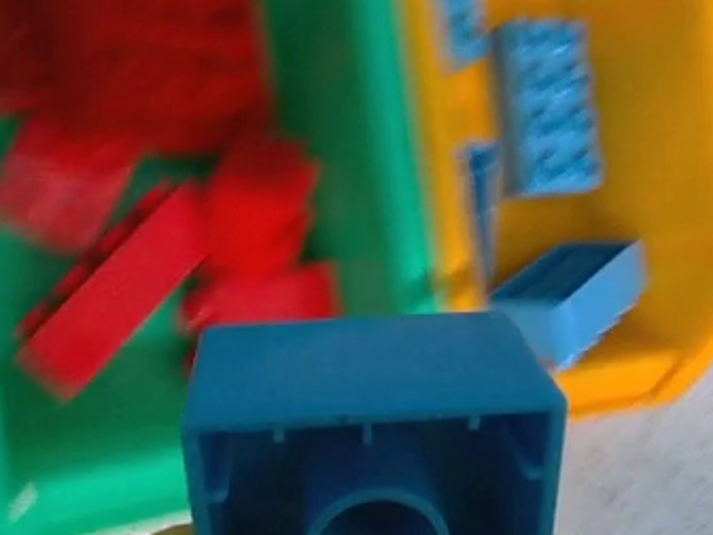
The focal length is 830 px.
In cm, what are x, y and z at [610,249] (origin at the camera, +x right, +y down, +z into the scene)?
(9.1, -0.6, 29.4)

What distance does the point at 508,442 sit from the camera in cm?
7.6

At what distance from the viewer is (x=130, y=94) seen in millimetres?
226

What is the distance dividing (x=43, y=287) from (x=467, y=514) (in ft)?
0.64

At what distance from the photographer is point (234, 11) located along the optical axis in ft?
0.82

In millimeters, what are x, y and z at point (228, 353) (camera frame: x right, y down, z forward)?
(-12, 8, 80)

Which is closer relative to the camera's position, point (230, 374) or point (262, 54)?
point (230, 374)

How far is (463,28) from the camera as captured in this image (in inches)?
11.33

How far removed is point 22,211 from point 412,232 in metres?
0.11

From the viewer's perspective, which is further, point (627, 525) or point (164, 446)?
point (627, 525)

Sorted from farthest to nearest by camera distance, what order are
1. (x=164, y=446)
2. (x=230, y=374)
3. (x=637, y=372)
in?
1. (x=637, y=372)
2. (x=164, y=446)
3. (x=230, y=374)

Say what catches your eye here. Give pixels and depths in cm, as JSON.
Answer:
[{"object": "held blue brick", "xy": [374, 406], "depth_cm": 7.1}, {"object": "green bin", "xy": [346, 24], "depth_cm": 22.7}]

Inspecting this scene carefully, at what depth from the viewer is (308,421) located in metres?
0.07

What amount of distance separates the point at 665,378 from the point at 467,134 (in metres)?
0.11

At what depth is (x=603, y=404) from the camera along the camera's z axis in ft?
0.94

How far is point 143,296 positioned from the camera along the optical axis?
0.23m

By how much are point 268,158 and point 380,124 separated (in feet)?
0.14

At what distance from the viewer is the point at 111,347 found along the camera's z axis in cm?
22.4
